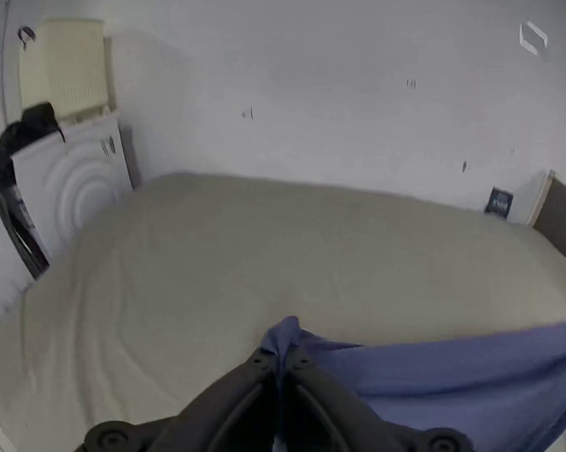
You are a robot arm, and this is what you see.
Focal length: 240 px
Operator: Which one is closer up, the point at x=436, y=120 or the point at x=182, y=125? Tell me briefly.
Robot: Looks like the point at x=436, y=120.
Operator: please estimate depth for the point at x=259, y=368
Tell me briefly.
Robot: Its depth is about 84 millimetres.
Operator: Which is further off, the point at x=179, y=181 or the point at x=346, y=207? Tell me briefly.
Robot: It would be the point at x=179, y=181.
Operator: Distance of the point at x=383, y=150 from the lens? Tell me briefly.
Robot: It's about 893 millimetres away.
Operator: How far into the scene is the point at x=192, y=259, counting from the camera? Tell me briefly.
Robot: 517 millimetres from the camera.
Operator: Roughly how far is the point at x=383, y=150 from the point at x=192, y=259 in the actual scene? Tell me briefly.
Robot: Somewhere around 830 millimetres.
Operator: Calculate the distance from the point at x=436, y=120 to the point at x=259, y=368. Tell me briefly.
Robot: Roughly 1071 millimetres in a straight line.
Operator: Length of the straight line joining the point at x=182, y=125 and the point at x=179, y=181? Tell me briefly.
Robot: roughly 263 millimetres
